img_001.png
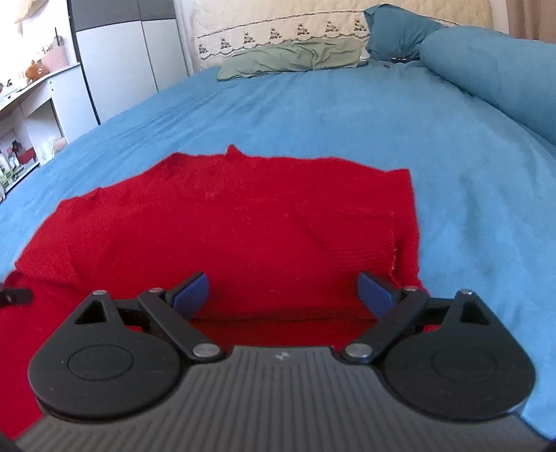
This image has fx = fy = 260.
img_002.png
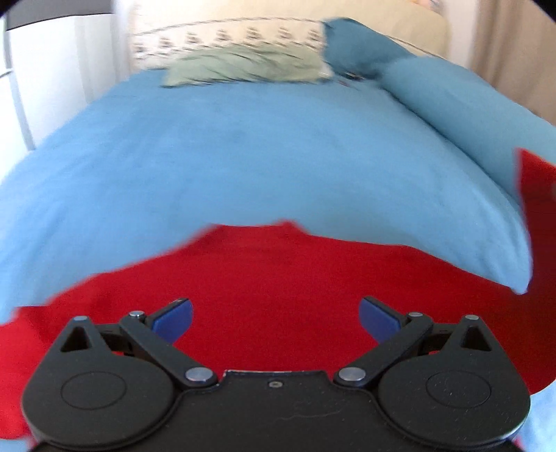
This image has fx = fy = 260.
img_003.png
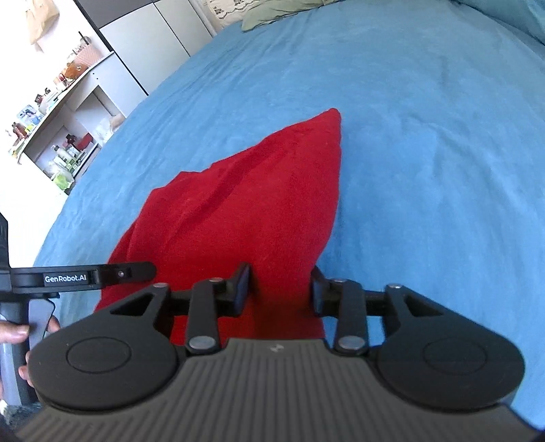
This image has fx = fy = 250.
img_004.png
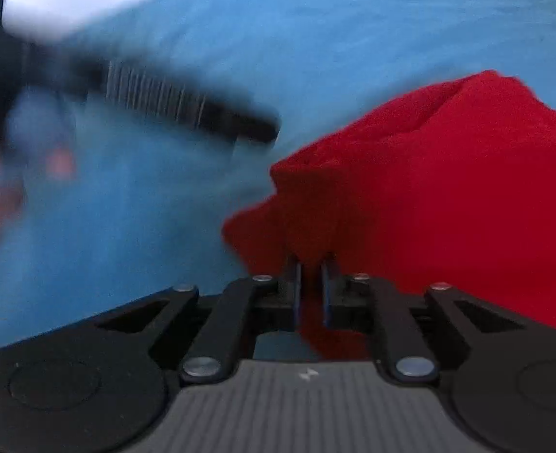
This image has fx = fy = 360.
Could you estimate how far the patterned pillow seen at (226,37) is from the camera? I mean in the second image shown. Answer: The patterned pillow seen at (226,37) sits about 974 mm away.
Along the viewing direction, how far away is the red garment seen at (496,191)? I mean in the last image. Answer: The depth is 165 mm.
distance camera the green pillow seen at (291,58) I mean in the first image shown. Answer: The camera is 889 mm from the green pillow seen at (291,58).
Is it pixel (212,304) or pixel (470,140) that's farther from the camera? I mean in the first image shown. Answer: Farther: pixel (470,140)
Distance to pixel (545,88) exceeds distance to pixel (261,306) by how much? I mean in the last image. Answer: 183 mm.
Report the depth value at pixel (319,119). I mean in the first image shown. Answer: 385 mm or so.
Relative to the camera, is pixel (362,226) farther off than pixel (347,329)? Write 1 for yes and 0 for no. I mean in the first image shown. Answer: 1
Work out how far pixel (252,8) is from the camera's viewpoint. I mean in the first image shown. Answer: Close to 1069 mm.
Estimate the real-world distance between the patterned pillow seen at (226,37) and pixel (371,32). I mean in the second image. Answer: They're about 718 mm apart.
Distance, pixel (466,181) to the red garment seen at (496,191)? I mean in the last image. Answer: About 18 mm, straight-line.
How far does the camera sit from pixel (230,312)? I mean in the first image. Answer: Depth: 124 mm.
